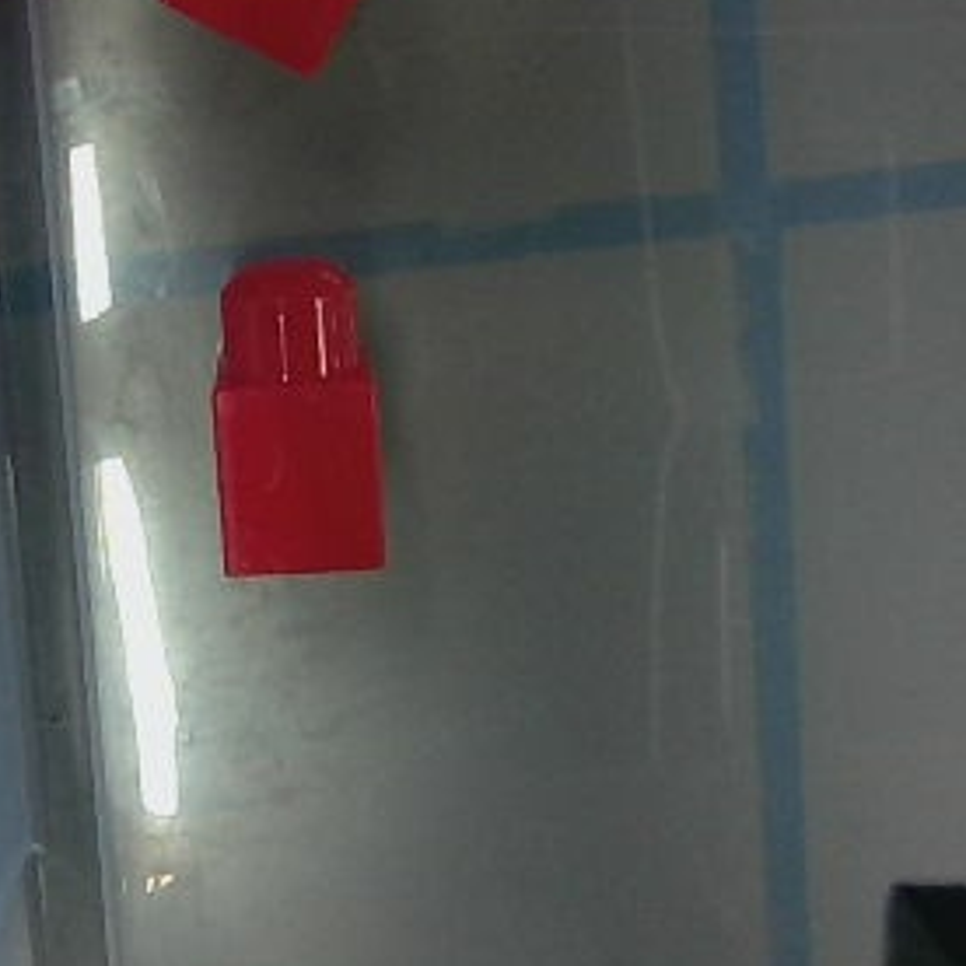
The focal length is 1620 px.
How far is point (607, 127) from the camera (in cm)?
32.6
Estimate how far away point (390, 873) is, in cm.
36.0
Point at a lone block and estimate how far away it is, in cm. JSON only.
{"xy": [299, 421], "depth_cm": 29.9}
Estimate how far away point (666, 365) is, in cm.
33.7
